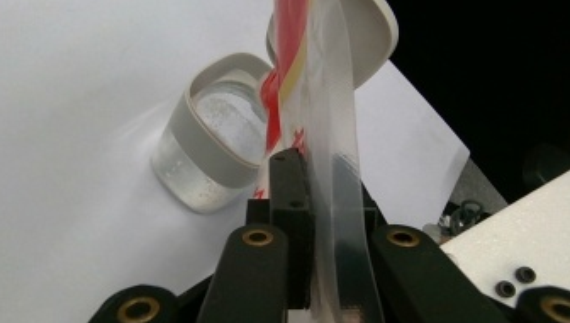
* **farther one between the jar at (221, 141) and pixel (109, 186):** pixel (109, 186)
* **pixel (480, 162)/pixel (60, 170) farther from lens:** pixel (480, 162)
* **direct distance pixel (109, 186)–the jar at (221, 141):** 0.115 metres
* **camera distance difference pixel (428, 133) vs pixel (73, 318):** 0.263 metres
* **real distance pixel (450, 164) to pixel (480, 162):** 0.939 metres
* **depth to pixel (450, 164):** 0.489 metres
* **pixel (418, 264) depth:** 0.068 metres
